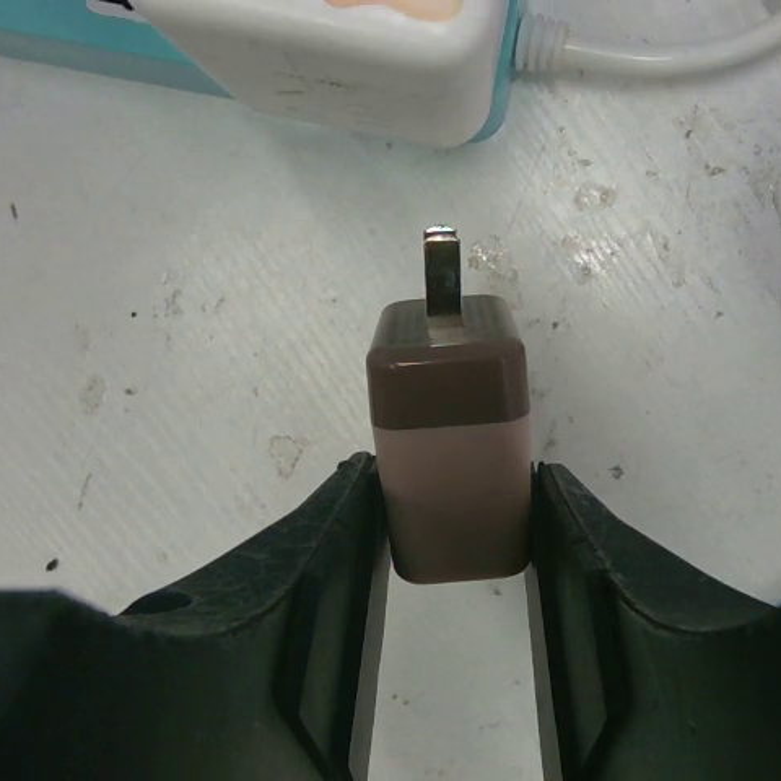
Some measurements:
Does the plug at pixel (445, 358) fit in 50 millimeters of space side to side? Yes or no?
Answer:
Yes.
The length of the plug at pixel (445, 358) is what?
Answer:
63 millimeters.
